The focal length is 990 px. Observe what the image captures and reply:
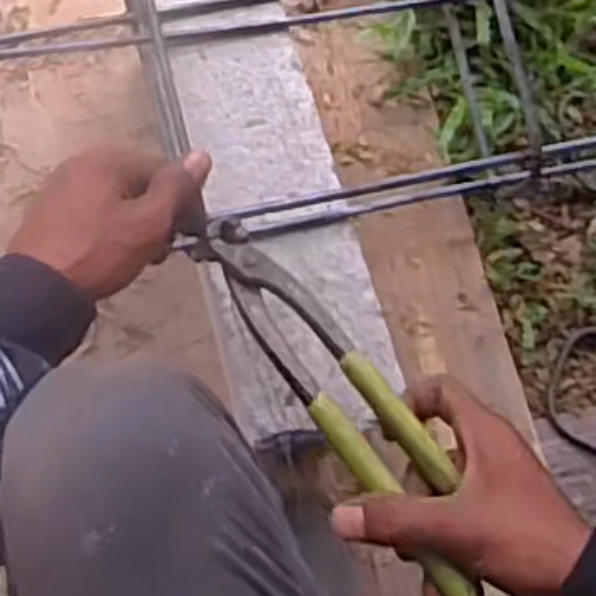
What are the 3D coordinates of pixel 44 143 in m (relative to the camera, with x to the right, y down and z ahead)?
(-0.223, -0.135, 0.842)

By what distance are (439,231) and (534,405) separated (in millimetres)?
158

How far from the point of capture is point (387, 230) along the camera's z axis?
2.744ft

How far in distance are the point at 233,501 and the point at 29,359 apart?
4.53 inches

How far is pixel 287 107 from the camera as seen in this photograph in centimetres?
64.6

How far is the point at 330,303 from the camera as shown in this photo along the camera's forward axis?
62.6 centimetres

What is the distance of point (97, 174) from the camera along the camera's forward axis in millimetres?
508

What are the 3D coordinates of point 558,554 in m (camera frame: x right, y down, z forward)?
(0.112, 0.109, 0.471)

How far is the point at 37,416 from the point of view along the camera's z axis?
1.463 ft

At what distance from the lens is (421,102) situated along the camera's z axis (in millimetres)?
865

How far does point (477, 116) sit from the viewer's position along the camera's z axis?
2.694 ft

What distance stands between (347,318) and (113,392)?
8.65 inches

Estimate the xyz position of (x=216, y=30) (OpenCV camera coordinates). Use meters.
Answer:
(-0.055, -0.182, 0.655)

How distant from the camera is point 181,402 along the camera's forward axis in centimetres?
43.6

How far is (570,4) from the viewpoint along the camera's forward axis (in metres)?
0.851
